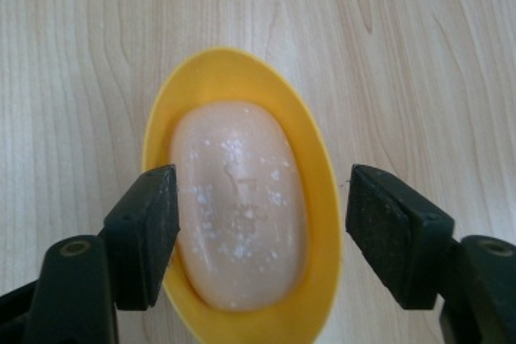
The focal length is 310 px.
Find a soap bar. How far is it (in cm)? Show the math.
Position in the image: (242, 235)
Edges: (230, 102), (250, 309)
Size in pixels = sqrt((250 - 230)^2 + (309 - 102)^2) = 208 px
True size ≈ 7.9 cm
Distance from the camera = focal length * true size / size in pixels = 310 * 7.9 / 208 = 11.8 cm
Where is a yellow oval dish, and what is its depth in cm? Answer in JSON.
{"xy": [222, 75], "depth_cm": 13.8}
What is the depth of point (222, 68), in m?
0.138
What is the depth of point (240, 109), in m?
0.127
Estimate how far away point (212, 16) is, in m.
0.194
